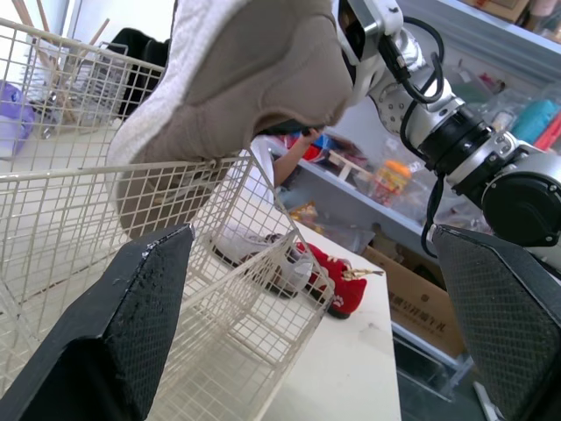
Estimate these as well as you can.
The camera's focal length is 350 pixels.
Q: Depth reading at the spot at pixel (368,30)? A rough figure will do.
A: Somewhere near 244 millimeters.
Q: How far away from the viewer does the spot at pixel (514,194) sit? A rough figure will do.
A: It's 278 millimeters away.
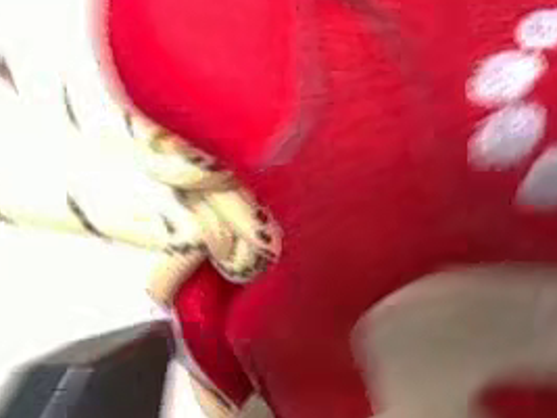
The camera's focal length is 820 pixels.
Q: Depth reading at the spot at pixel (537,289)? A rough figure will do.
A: Somewhere near 77 millimeters.
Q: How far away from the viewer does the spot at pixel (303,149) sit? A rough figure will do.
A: It's 78 millimeters away.
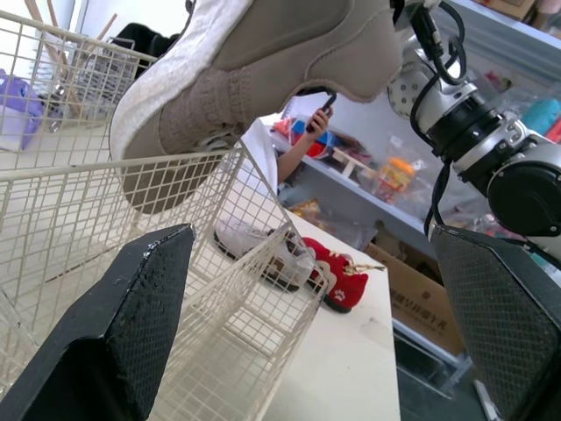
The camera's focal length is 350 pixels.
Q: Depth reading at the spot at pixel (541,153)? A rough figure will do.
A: Somewhere near 281 millimeters.
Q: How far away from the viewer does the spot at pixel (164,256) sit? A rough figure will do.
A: It's 79 millimeters away.
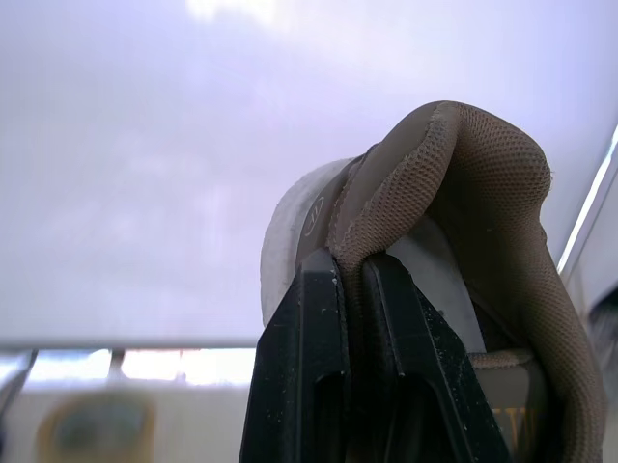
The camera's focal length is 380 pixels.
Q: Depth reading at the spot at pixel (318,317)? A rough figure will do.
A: Somewhere near 68 millimeters.
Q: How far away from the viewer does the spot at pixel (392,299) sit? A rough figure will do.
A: It's 73 millimeters away.
